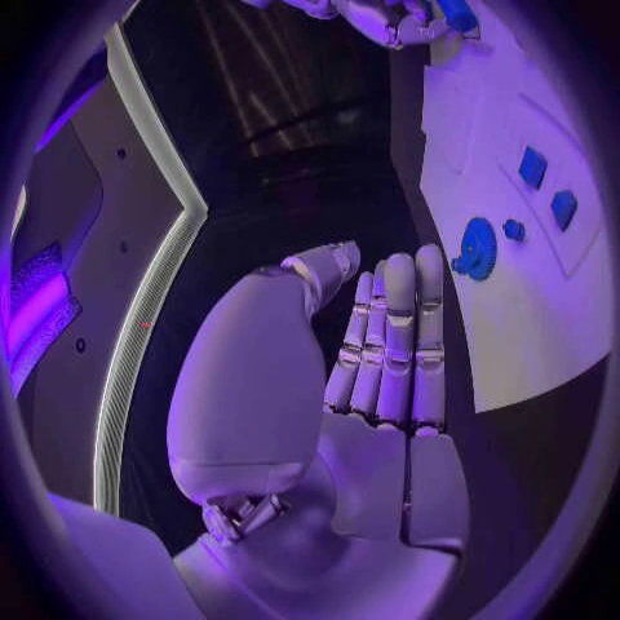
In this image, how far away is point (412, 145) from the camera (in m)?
0.29

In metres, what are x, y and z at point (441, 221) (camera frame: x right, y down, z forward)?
(0.217, -0.120, 0.232)

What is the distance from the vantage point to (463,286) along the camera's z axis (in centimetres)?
18.3

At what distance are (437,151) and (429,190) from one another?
7.3 cm

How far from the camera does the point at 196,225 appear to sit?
50.43 inches

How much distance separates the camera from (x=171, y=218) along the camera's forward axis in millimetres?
1102

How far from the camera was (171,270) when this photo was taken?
3.570 feet

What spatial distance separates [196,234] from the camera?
1276 mm

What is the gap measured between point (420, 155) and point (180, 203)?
5.561 feet

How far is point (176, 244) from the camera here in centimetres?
112.6

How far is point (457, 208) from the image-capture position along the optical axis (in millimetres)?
172

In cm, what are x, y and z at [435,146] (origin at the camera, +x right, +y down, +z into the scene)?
(19.8, -21.0, 19.0)

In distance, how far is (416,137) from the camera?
0.26 metres

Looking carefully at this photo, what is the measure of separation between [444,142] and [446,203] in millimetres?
75

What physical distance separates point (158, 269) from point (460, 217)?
1596 millimetres

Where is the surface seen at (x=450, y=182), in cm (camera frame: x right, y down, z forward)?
(19.8, -14.7, 17.8)
